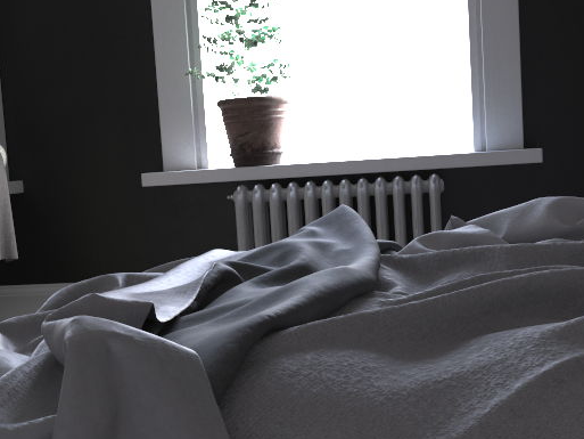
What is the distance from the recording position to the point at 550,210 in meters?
2.44

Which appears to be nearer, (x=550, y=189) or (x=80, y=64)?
(x=550, y=189)

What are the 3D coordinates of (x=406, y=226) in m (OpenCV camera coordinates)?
(0.60, 0.04, 5.28)

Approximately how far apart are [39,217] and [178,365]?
4.51 meters

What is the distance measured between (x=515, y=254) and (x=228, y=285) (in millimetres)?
592

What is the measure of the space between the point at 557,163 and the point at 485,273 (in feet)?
10.6

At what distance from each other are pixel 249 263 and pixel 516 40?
3.22 metres

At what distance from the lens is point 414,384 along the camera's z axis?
4.36 ft

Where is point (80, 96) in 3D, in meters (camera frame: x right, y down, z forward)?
(-1.16, -0.67, 5.50)

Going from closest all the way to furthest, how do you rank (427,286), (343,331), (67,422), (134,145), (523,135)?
1. (67,422)
2. (343,331)
3. (427,286)
4. (523,135)
5. (134,145)

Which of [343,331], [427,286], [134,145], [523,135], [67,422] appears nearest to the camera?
[67,422]

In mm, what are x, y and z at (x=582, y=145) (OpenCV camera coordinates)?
(1447, -367, 5119)

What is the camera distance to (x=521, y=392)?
1261 mm

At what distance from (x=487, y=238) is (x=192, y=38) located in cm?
318

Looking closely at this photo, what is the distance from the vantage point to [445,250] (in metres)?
2.22

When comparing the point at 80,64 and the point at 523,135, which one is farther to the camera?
the point at 80,64

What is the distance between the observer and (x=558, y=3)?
5087 millimetres

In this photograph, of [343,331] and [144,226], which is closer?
[343,331]

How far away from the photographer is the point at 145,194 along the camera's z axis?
549cm

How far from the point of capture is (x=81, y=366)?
3.93 feet

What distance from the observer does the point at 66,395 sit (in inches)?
46.2

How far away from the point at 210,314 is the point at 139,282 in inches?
28.4

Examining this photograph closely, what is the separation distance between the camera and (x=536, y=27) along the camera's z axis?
5113 mm
